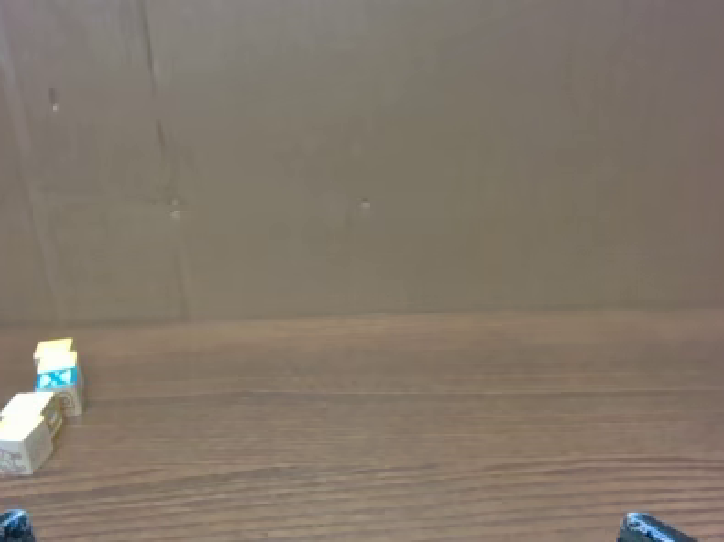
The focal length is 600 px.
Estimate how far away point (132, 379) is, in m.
0.535
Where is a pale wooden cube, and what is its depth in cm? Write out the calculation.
Pixel: (19, 438)
Edges: (19, 416), (19, 473)
Span in the image = 473 - 416 = 57 px
Real span: about 3.9 cm
Depth = focal length * real span / span in the image = 600 * 3.9 / 57 = 41.1 cm
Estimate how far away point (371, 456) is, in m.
0.413
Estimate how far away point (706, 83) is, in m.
0.527
